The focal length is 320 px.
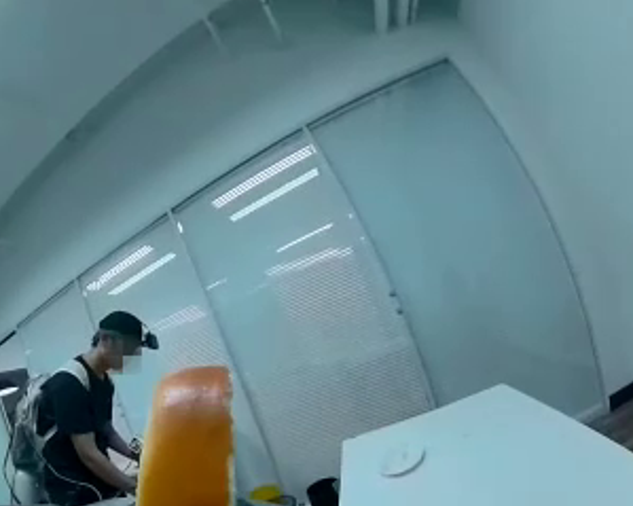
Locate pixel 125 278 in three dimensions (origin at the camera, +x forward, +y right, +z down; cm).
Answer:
(209.9, -137.8, 12.8)

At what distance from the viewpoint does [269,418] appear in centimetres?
184.4

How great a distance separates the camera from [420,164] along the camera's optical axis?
200.0 centimetres

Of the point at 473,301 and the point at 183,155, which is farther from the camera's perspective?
the point at 183,155

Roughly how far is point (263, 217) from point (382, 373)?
1.169m

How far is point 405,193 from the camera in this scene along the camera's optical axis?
198.3 centimetres

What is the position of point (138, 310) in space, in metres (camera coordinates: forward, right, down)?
(2.048, -1.258, 0.368)

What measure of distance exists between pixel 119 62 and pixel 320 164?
4.945 ft

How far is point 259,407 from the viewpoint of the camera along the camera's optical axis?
1.864 metres

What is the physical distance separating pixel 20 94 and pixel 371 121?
2.265 metres

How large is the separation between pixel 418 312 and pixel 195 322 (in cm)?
136.4

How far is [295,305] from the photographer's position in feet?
6.392

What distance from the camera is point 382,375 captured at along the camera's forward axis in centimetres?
182.7

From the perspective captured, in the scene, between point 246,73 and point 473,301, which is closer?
point 473,301

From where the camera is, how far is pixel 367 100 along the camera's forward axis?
209.9cm

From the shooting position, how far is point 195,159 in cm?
216.4

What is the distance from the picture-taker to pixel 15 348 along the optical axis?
2.142m

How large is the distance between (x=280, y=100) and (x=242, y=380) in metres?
1.831

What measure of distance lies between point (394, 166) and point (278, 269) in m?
0.909

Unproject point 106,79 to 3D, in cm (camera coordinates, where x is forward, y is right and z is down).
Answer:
(192.3, -131.1, -132.5)
